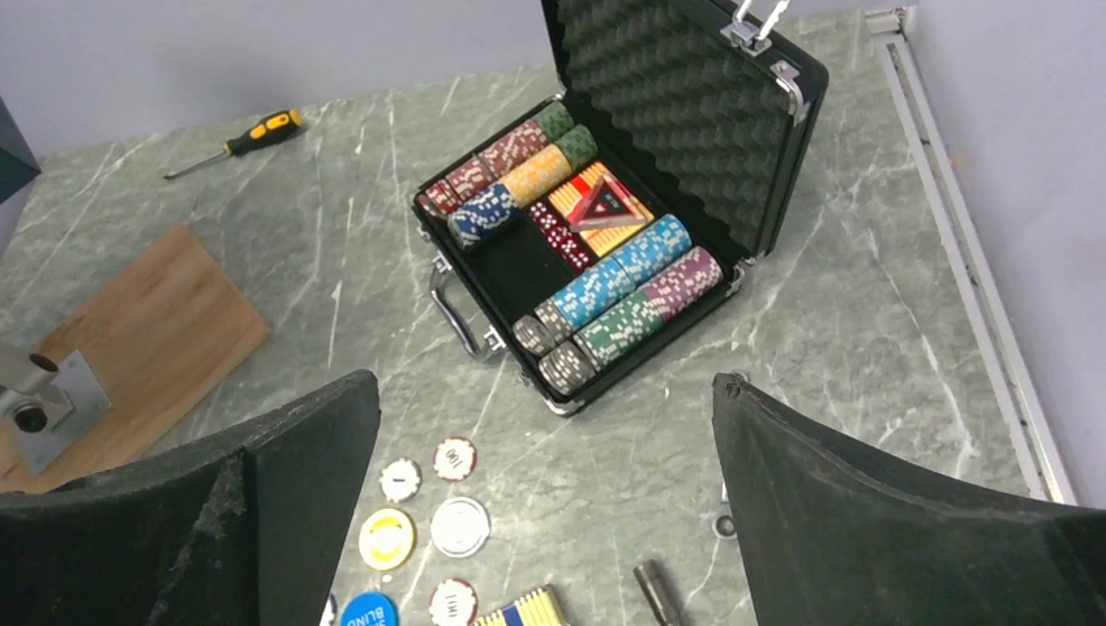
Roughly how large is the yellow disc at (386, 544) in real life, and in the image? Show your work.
Real size: about 5.0 cm
Opposite edges: (386, 509), (386, 569)
Size in pixels = 569 - 509 = 60 px
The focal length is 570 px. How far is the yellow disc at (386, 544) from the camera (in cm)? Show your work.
Depth = focal length * real size / size in pixels = 570 * 5.0 / 60 = 47.5 cm
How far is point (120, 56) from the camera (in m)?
0.671
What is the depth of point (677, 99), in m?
0.449
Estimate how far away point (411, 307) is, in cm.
58.9
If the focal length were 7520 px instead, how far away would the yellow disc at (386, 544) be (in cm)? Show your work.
Depth = focal length * real size / size in pixels = 7520 * 5.0 / 60 = 626.7 cm
